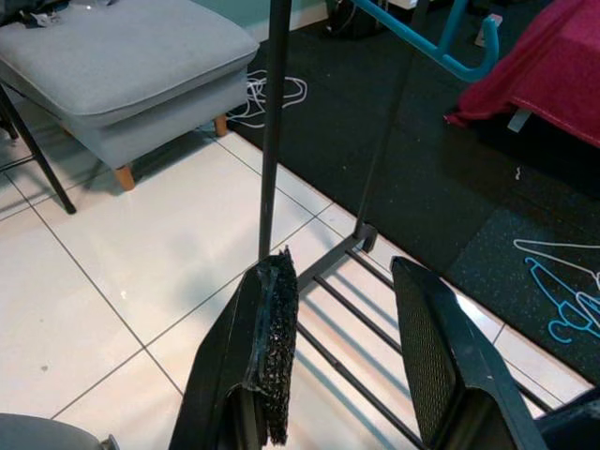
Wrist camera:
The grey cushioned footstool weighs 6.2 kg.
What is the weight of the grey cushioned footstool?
6.2 kg
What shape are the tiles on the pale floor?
Square
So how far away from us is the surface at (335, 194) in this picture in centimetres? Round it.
That's 107 centimetres.
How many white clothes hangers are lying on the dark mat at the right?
There is one white hanger.
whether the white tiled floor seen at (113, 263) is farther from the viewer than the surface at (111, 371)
Yes.
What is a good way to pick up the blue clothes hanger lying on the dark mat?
Grip its thin frame gently
